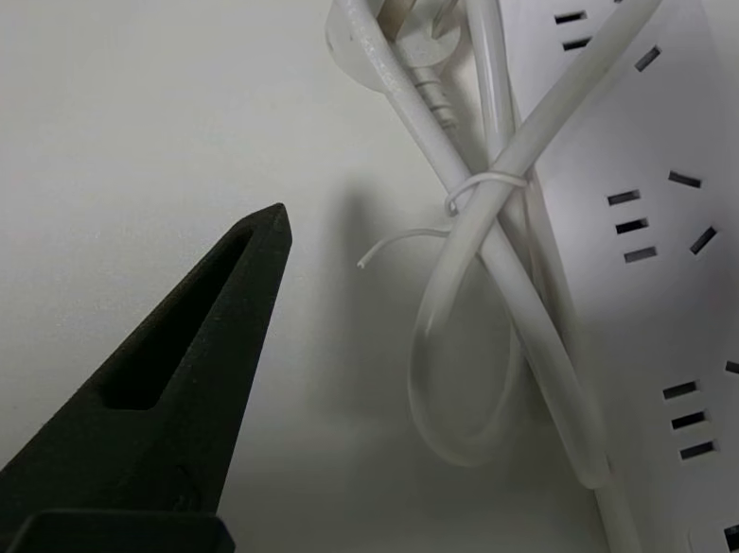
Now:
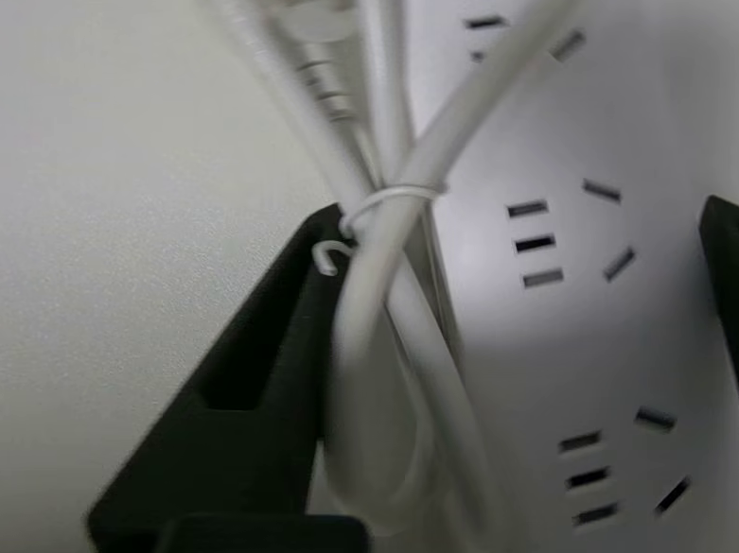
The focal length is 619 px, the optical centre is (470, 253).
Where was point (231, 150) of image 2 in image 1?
[357, 156]
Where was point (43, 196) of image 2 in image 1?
[202, 187]
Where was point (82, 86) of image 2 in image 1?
[238, 97]
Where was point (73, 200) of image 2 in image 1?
[226, 192]
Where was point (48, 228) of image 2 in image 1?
[206, 214]
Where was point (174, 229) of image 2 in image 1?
[307, 220]
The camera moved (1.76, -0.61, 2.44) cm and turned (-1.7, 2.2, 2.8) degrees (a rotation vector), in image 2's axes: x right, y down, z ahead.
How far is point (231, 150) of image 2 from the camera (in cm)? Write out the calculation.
In image 1: (357, 156)
Lens distortion: small
Without the rotation = (357, 156) rotated by (1.7, -2.2, -2.8) degrees = (326, 143)
Shift in x = 326 - 231 = 95 px
Pixels from centre = 326 - 470 = -144 px
Depth = (focal length * move right - pixels from centre * move ahead) / shift = (619 * 1.76 - (-144) * 2.44) / 95 = (1089.44 - (-351.36)) / 95 = 1440.8 / 95 = 15.2 cm
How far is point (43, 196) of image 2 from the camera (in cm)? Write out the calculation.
In image 1: (202, 187)
Lens distortion: small
Without the rotation = (202, 187) rotated by (1.7, -2.2, -2.8) degrees = (169, 181)
Shift in x = 169 - 43 = 126 px
Pixels from centre = 169 - 470 = -301 px
Depth = (focal length * move right - pixels from centre * move ahead) / shift = (619 * 1.76 - (-301) * 2.44) / 126 = (1089.44 - (-734.44)) / 126 = 1823.88 / 126 = 14.5 cm
